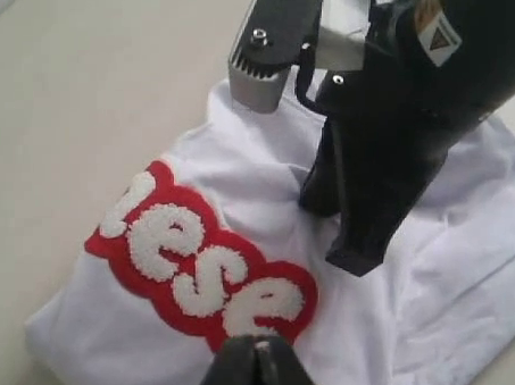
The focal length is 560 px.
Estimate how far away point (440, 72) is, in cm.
18.2
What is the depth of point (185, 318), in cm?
29.4
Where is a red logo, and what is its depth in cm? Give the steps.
Location: (212, 285)
Endpoints: (167, 323), (235, 233)
Apparent size = sqrt((235 - 167)^2 + (323 - 233)^2) = 113 px
Actual size: about 6.0 cm
Depth = focal length * actual size / apparent size = 560 * 6.0 / 113 = 29.7 cm
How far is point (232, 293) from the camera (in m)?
0.298
